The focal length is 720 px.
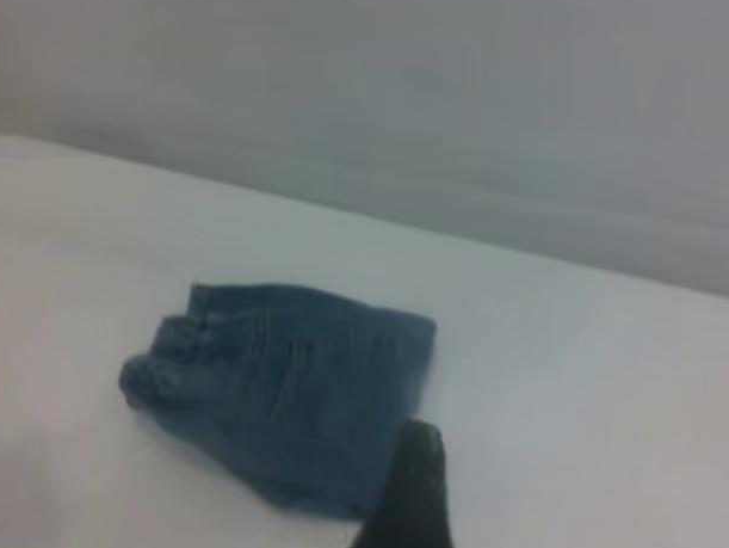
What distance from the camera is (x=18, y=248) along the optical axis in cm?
87.6

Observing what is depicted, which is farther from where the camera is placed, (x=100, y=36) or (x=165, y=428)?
(x=100, y=36)

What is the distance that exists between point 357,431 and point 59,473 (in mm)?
266

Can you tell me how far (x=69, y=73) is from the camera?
3.495ft

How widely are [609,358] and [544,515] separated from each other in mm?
201

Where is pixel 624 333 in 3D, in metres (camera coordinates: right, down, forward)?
(0.274, 0.063, 0.771)

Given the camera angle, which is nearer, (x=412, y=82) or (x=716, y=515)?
(x=716, y=515)

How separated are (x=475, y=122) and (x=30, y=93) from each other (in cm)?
69.2

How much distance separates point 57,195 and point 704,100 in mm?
785

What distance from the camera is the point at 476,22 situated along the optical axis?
0.805 metres

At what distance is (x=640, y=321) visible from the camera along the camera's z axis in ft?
2.572

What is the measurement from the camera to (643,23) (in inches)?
29.36

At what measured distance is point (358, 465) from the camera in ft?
1.994

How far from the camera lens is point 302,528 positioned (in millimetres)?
598

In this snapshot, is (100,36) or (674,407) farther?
(100,36)

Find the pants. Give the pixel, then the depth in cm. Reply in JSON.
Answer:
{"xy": [295, 388], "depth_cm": 65.0}

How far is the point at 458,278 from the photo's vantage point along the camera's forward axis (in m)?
0.840

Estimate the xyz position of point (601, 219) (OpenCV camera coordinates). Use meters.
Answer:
(0.295, -0.068, 0.909)
